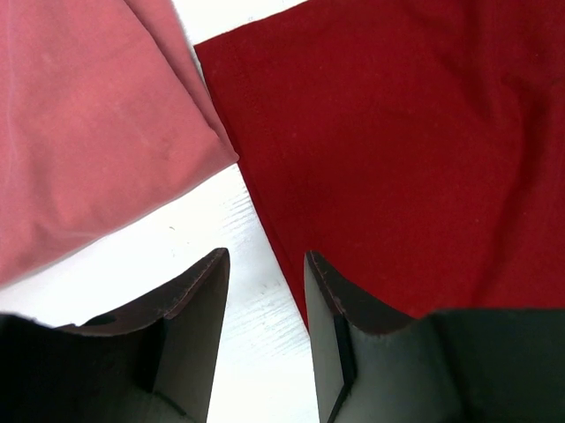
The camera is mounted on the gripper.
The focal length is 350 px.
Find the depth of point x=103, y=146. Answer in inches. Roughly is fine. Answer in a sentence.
The z-distance from the camera to point x=103, y=146 is 8 in.
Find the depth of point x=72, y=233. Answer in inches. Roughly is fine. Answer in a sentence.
Relative to the camera, point x=72, y=233 sits at a depth of 8 in.
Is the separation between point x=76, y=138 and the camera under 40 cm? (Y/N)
Y
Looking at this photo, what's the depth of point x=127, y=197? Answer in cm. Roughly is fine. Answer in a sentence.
From the lens, point x=127, y=197 is about 21 cm away.
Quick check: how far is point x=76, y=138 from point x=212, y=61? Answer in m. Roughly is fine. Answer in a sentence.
A straight line from point x=76, y=138 to point x=212, y=61 would be 0.10 m long.
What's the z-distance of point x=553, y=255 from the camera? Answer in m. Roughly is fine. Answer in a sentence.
The camera sees point x=553, y=255 at a depth of 0.23 m.
